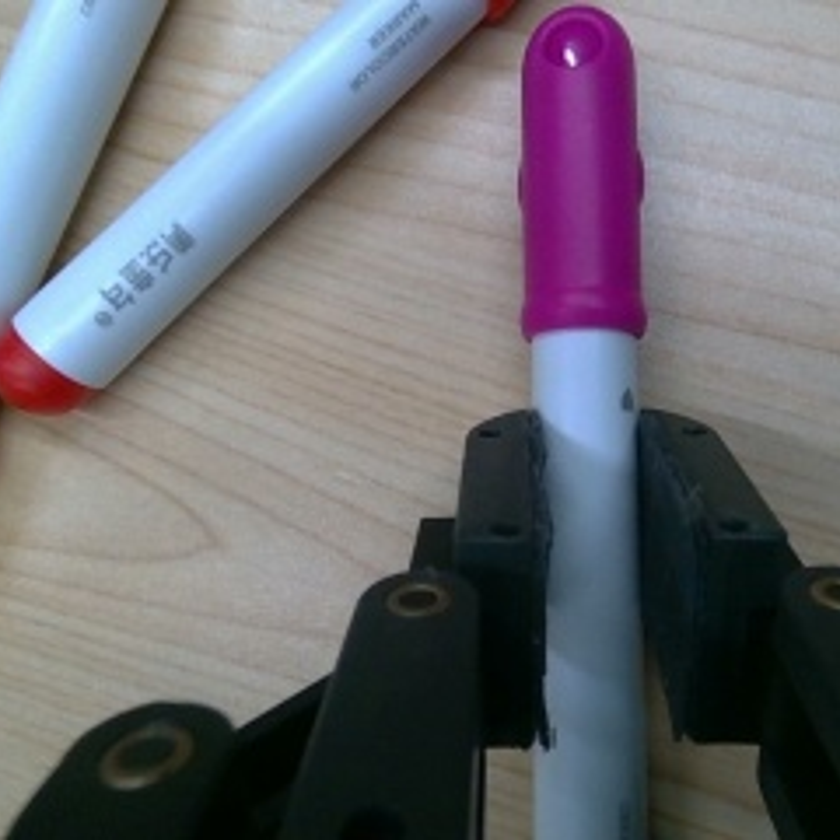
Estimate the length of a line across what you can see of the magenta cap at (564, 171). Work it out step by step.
Physical size ≈ 1.4 cm
Edges: (522, 173), (641, 170)
Apparent size = √((641 − 522)² + (173 − 170)²) = 119 px
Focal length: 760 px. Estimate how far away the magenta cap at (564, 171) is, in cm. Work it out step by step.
Depth = focal length × physical size ÷ apparent size = 760 × 1.4 ÷ 119 = 8.9 cm
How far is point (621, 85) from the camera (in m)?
0.087
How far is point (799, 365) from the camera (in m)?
0.113
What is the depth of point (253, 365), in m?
0.118
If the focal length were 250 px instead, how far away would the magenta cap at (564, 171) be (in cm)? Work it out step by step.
Depth = focal length × physical size ÷ apparent size = 250 × 1.4 ÷ 119 = 2.9 cm
